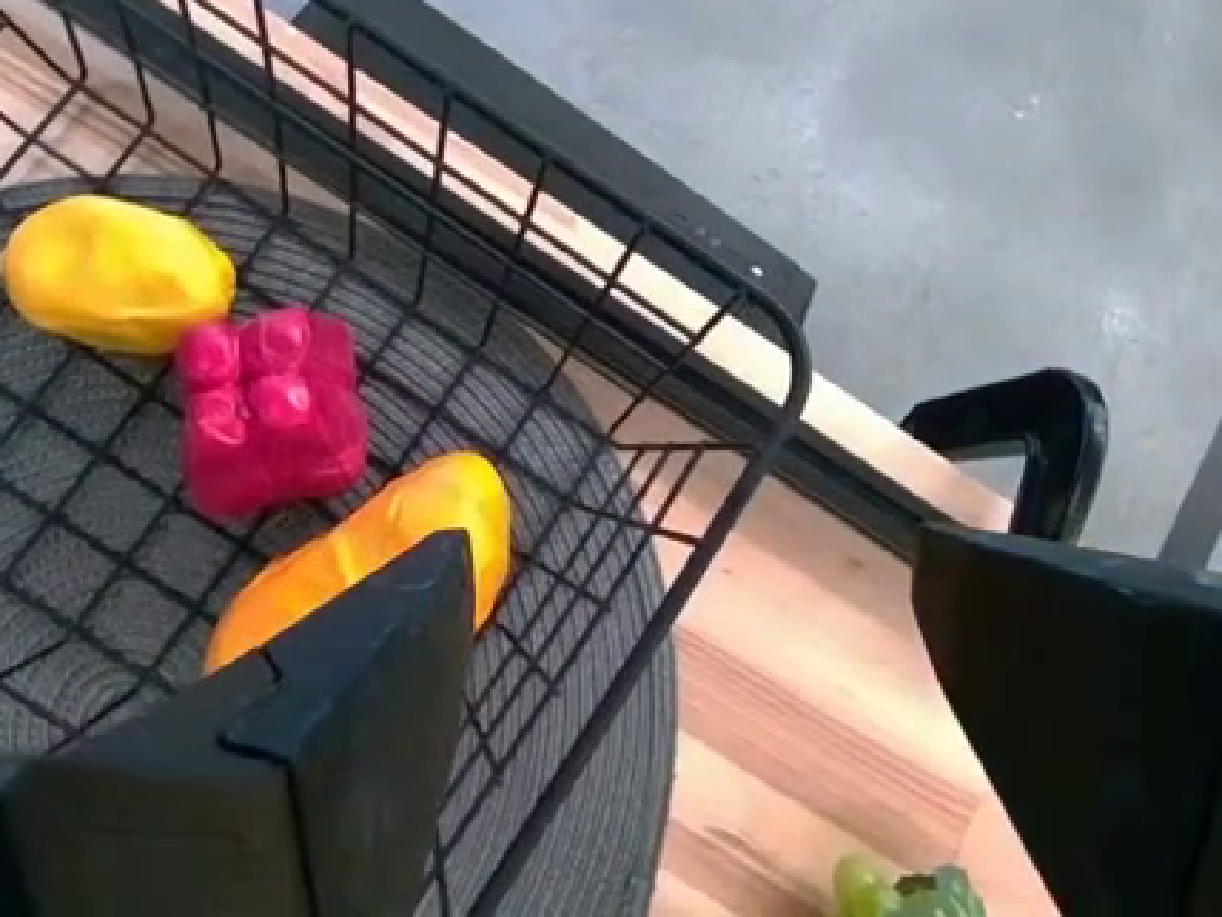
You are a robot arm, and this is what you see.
**gripper aperture needed for the lemon? In cm, please.**
4.8

